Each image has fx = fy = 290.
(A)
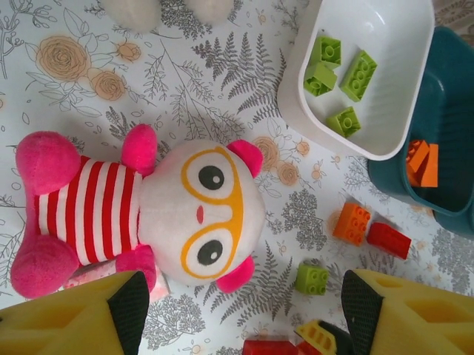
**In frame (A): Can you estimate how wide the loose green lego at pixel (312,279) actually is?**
1.4 inches

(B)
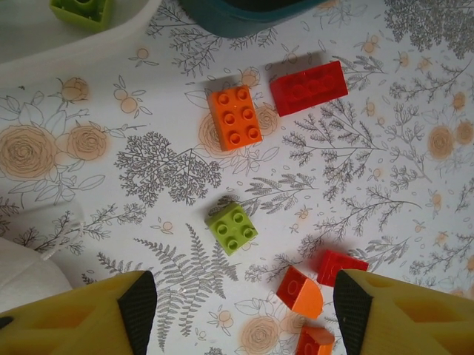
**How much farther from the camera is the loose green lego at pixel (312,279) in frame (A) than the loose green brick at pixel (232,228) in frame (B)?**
3.9 inches

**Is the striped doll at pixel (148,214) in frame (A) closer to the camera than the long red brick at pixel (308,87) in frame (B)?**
Yes

